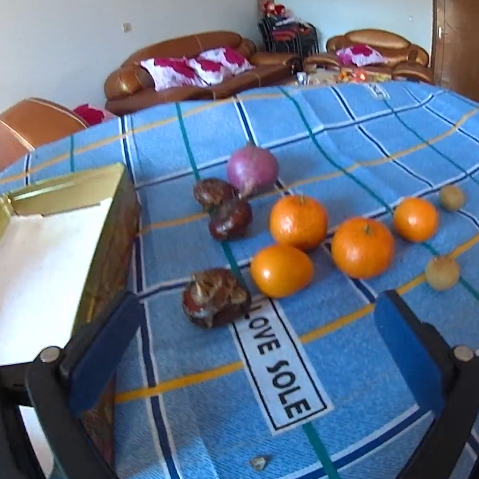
distance between the blue checked cloth at (358, 361) and the purple onion-like fruit at (253, 169) = 188 mm
the purple onion-like fruit at (253, 169) est. width = 53 mm
camera range to the purple onion-like fruit at (253, 169) = 268 mm
the open gold tin at (30, 267) depth from viewpoint = 221 mm
